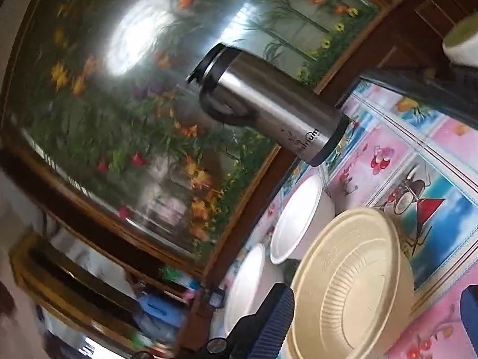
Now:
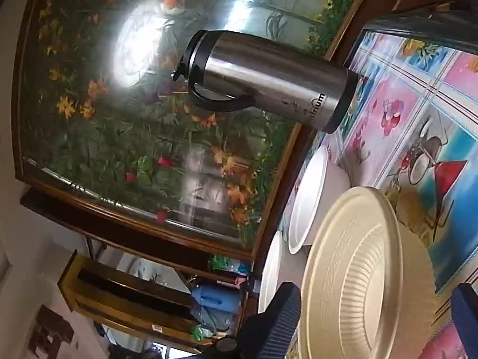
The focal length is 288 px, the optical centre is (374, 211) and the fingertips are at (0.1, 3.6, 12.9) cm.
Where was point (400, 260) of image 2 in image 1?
[398, 265]
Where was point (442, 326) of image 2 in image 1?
[417, 316]
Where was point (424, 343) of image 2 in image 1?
[401, 330]
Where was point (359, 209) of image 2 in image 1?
[356, 225]
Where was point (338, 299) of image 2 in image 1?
[321, 302]
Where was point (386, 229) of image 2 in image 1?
[390, 241]
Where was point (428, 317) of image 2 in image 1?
[408, 309]
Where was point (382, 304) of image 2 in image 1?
[381, 298]
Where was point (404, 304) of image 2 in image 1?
[397, 298]
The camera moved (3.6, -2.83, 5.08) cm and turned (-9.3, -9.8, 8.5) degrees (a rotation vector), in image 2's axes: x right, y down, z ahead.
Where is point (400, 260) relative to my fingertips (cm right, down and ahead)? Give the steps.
Same point in image 1: (398, 265)
Lens distortion: small
With the camera's turn undone = (398, 265) rotated by (9.3, 9.8, -8.5) degrees = (452, 211)
Parallax in x = 452 - 400 = 52 px
Pixels from centre = 452 - 374 = 78 px
Depth = (focal length * move right - pixels from centre * move ahead) / parallax = (288 * 3.6 - 78 * 5.08) / 52 = (1036.8 - 396.24) / 52 = 640.56 / 52 = 12.3 cm
Right of the camera = (x - centre x) * depth / focal length = (400 - 374) * 12.3 / 288 = 1.1 cm
Down from the camera = (y - centre y) * depth / focal length = (260 - 211) * 12.3 / 288 = 2.1 cm
From the fingertips = (right, down, depth) - fingertips = (1.1, 2.1, 12.3) - (0.1, 3.6, 12.9) = (1.0, -1.5, -0.6) cm
Is that point where the fingertips would close? maybe
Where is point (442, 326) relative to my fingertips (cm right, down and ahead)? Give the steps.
Same point in image 1: (417, 316)
Lens distortion: noticeable, but triangulation still works here
With the camera's turn undone = (417, 316) rotated by (9.3, 9.8, -8.5) degrees = (478, 258)
Parallax in y = 258 - 326 = -68 px
Pixels from centre = 258 - 211 = 47 px
Depth = (focal length * move down - pixels from centre * move ahead) / parallax = (288 * (-2.83) - 47 * 5.08) / (-68) = (-815.04 - 238.76) / (-68) = -1053.8 / (-68) = 15.5 cm
Right of the camera ≈ 3.9 cm
Down from the camera ≈ 6.6 cm
From the fingertips = (right, down, depth) - fingertips = (3.9, 6.6, 15.5) - (0.1, 3.6, 12.9) = (3.8, 3.0, 2.6) cm
Is that point where the fingertips would close? no
